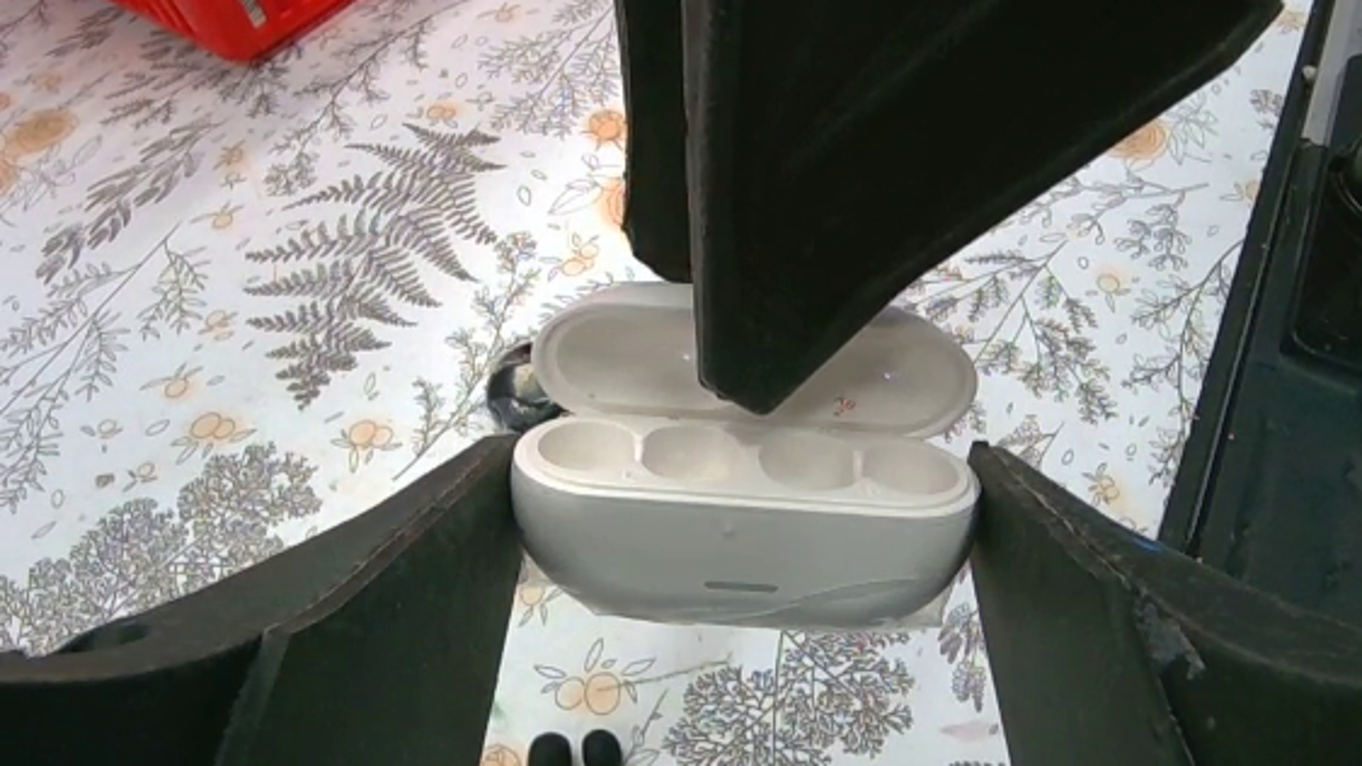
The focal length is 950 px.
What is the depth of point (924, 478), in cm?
13.2
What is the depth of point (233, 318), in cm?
38.0
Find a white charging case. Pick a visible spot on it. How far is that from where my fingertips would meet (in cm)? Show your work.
Where the fingertips would meet: at (747, 465), depth ≈ 14.9 cm
White charging case: at (670, 505), depth ≈ 12.6 cm
Ahead = object depth - fingertip depth = 12.6 - 14.9 = -2.3 cm
Right of the fingertips ≈ -1.0 cm
Down from the fingertips ≈ 0.2 cm
Total distance = √(ahead² + right² + down²) = √((-2.3)² + (-1.0)² + 0.2²) = 2.5 cm
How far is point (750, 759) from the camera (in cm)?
28.0
